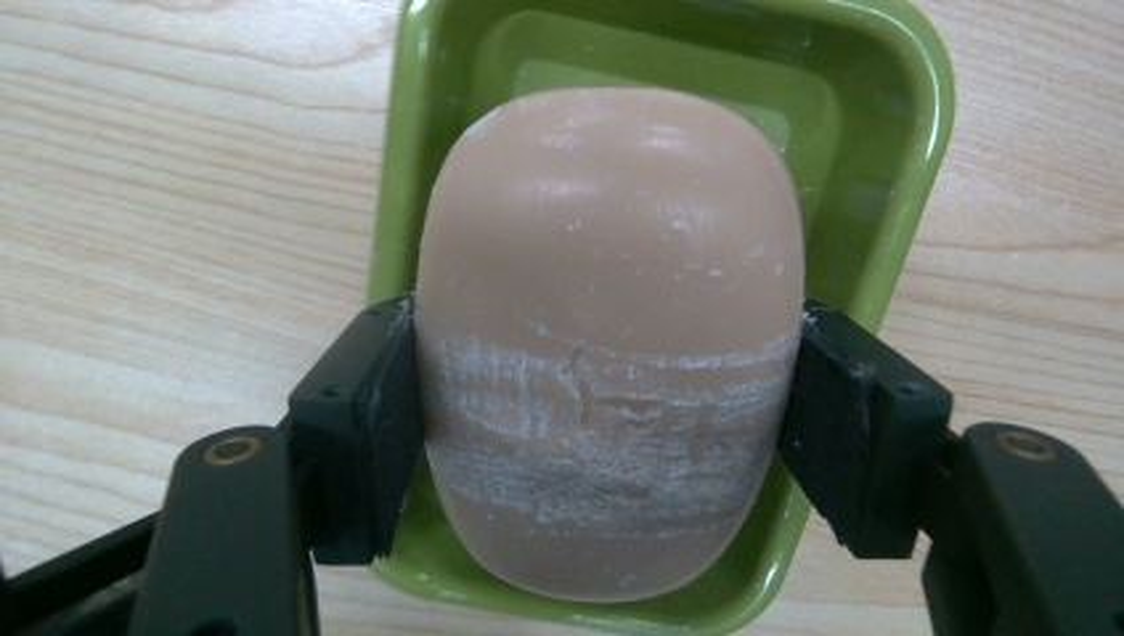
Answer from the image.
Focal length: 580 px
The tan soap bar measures 5.3 cm across.
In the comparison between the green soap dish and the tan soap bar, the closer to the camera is the tan soap bar.
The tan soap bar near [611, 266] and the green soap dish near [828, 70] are 7.1 cm apart.
